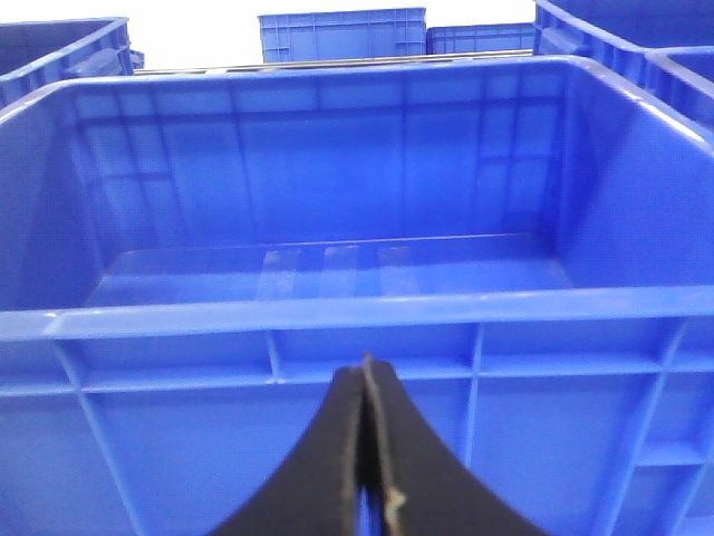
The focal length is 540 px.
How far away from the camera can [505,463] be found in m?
0.211

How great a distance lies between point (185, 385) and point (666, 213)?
0.257 metres

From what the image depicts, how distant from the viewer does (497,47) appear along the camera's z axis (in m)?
1.292

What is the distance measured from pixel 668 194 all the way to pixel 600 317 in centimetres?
16.7

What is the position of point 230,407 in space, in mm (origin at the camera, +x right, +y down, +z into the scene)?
(-47, 53, 195)

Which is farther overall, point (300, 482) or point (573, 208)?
point (573, 208)

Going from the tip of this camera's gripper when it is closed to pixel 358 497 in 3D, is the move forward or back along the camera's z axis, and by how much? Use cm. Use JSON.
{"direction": "back", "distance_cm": 4.2}

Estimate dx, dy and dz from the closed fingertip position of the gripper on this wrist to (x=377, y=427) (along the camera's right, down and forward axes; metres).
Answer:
(0.002, -0.005, -0.030)

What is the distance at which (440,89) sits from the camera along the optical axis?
42.1 cm

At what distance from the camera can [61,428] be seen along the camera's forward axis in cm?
20.1

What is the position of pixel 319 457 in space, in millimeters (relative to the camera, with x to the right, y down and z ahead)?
(-6, 29, 79)

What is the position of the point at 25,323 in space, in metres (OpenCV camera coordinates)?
(-0.107, 0.021, 0.176)

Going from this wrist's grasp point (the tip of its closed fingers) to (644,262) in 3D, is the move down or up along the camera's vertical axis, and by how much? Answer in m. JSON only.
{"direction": "up", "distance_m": 0.028}

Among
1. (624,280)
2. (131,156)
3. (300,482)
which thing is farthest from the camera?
(131,156)

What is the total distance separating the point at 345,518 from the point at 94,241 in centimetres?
44.9

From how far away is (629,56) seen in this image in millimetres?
422

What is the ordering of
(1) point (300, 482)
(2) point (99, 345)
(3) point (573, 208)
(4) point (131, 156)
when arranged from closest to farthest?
(1) point (300, 482) < (2) point (99, 345) < (3) point (573, 208) < (4) point (131, 156)

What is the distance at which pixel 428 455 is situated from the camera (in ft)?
0.260

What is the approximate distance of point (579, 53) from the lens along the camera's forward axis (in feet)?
1.659

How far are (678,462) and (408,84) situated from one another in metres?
0.309

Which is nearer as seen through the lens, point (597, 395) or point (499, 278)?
point (597, 395)

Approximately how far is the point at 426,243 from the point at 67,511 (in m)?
0.330

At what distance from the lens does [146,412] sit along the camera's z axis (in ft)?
0.646

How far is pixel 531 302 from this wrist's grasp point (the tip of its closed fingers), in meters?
0.074

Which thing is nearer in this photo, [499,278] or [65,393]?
[65,393]

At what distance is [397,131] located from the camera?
43.7 centimetres

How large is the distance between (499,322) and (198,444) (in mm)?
121
